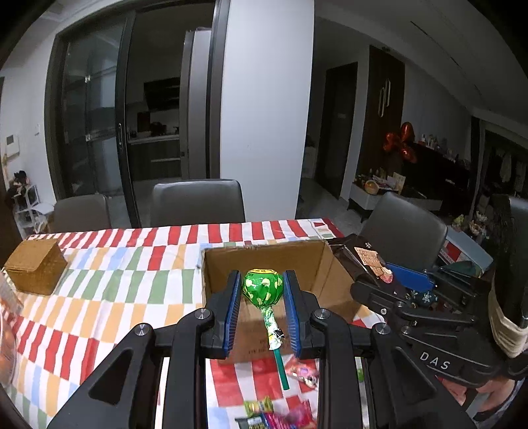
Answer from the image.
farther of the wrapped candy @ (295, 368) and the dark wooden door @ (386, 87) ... dark wooden door
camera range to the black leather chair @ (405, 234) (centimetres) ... 68.9
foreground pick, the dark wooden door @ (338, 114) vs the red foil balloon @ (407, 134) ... red foil balloon
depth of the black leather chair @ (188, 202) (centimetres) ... 75.1
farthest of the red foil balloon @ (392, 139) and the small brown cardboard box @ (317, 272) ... red foil balloon
